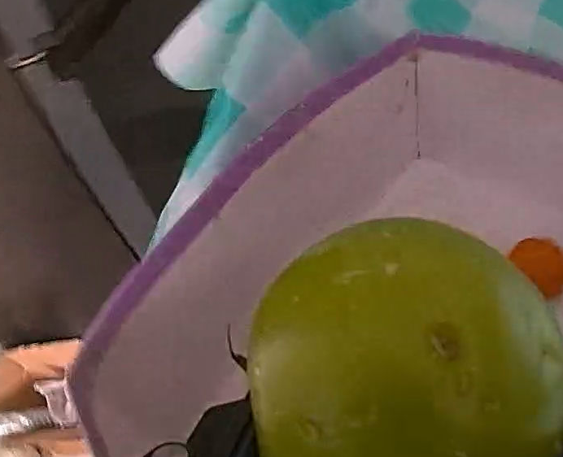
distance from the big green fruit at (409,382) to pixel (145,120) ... 68.8 cm.
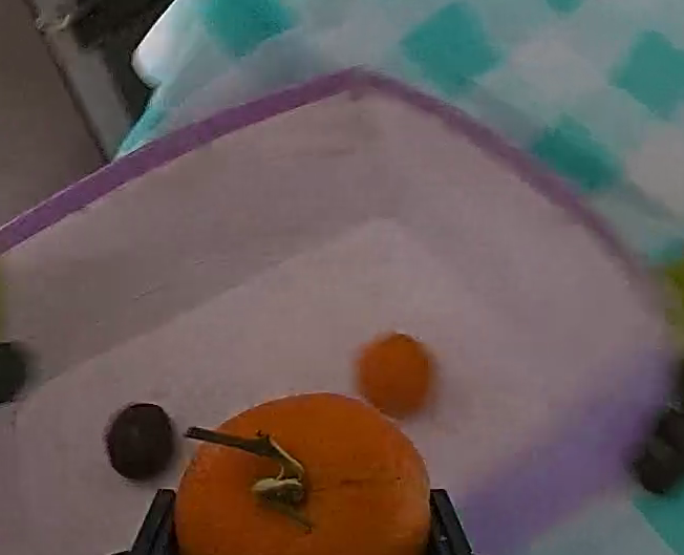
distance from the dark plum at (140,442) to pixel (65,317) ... 10.2 cm.
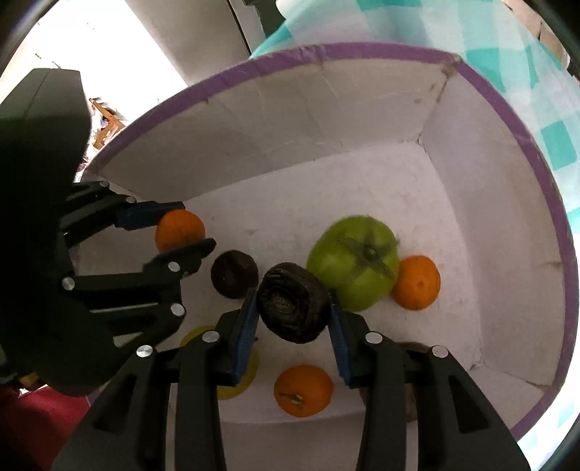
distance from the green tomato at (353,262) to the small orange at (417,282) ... 5.7 cm.
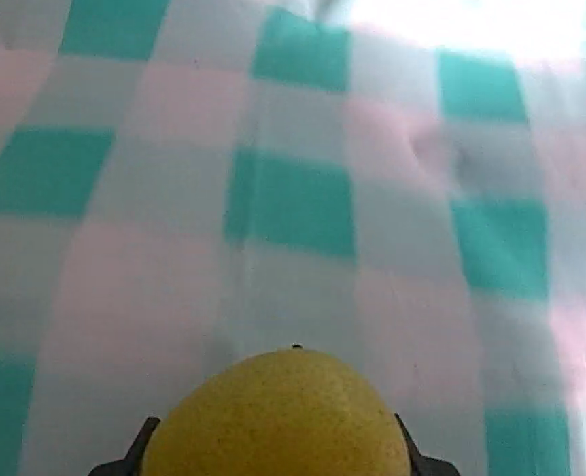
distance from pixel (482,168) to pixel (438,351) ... 12.2 cm.
